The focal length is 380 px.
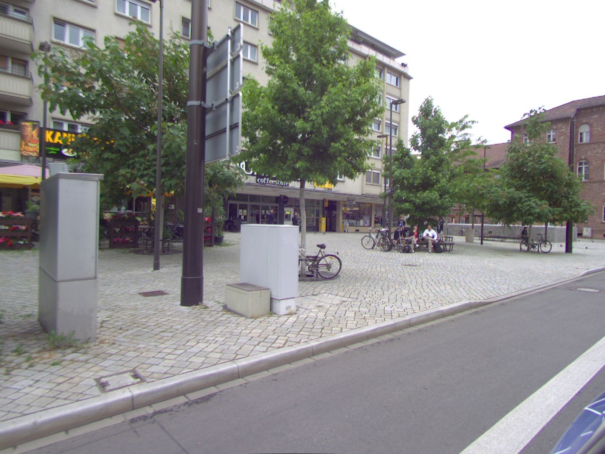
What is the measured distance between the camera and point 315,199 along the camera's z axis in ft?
117

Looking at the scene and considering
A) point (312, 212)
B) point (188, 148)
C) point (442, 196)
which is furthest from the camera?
point (312, 212)

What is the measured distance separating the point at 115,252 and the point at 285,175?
7.82 m

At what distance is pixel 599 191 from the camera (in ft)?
157

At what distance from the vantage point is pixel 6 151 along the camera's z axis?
18620 mm

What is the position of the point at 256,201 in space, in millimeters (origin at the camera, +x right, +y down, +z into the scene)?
(-4291, -2335, 35124)

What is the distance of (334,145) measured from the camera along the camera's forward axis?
8.54m

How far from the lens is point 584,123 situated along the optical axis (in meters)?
49.3

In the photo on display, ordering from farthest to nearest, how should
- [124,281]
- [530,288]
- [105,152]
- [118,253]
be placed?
1. [118,253]
2. [105,152]
3. [530,288]
4. [124,281]

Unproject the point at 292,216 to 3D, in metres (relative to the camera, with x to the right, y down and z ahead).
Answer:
(-0.74, -0.77, 28.35)

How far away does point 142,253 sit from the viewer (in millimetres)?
13501

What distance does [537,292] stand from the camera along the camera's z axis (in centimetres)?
877

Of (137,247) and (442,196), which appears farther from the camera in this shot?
(442,196)

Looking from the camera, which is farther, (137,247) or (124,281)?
(137,247)

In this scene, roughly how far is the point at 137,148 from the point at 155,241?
5402mm

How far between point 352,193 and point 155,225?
29.7 metres

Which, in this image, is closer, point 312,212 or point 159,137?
point 159,137

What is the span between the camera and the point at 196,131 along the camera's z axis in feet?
20.5

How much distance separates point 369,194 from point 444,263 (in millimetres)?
26621

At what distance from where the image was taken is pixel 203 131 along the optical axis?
6349 mm

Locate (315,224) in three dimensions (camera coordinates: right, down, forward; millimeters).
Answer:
(1239, -230, 35692)

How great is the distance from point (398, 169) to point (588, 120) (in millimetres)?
44524

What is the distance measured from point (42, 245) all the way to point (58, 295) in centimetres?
769
